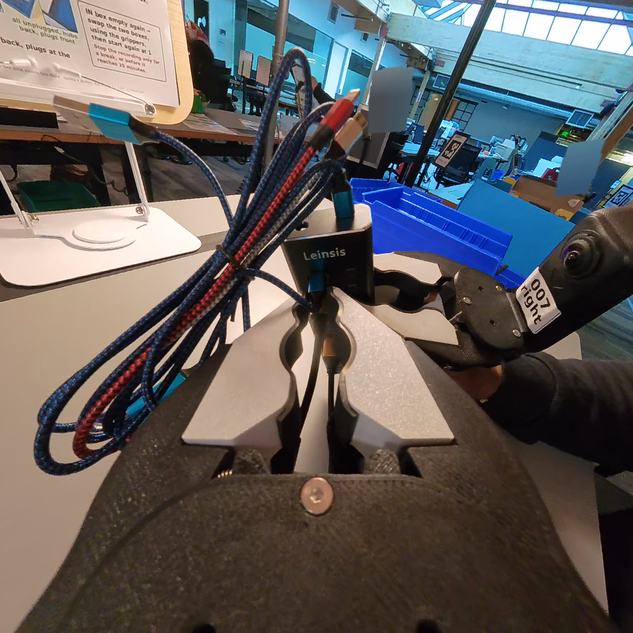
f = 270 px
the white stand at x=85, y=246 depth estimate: 13.8 in
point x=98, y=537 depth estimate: 1.9 in
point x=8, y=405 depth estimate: 8.1 in
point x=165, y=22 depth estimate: 13.4 in
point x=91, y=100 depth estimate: 12.4 in
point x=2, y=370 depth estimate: 8.8 in
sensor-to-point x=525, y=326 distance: 7.8 in
